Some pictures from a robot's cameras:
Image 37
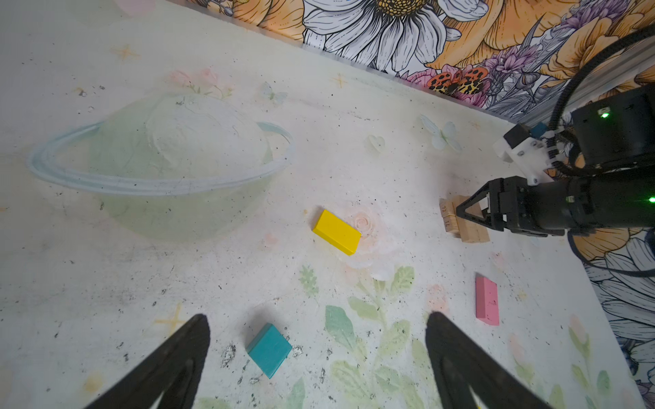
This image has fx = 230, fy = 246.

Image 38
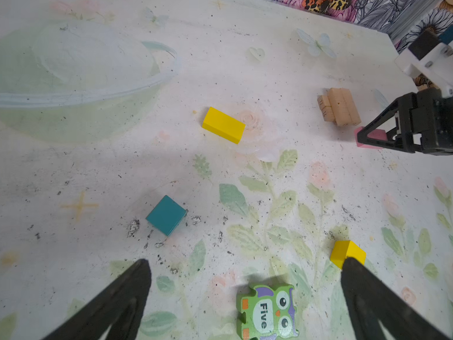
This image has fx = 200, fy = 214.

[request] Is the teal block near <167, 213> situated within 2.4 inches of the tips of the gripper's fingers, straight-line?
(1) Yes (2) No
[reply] (2) No
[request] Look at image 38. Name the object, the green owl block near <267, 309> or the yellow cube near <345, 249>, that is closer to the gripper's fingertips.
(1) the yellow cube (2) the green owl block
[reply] (2) the green owl block
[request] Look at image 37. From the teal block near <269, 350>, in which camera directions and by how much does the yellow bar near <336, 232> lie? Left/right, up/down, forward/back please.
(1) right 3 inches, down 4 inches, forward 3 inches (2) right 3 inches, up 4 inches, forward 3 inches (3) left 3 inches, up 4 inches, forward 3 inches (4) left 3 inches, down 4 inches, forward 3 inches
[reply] (2) right 3 inches, up 4 inches, forward 3 inches
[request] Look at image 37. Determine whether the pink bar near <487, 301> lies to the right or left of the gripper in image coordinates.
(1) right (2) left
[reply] (1) right
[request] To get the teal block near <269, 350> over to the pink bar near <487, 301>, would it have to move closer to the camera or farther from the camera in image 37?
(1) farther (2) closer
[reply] (1) farther
